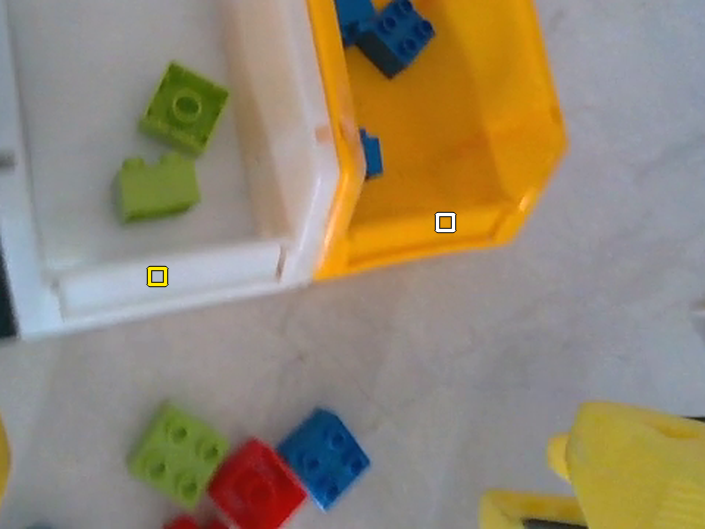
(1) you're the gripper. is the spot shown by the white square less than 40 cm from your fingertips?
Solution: Yep
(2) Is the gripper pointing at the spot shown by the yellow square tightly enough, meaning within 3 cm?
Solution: Nope
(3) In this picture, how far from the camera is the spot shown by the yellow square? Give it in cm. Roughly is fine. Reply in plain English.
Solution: It's about 23 cm away.
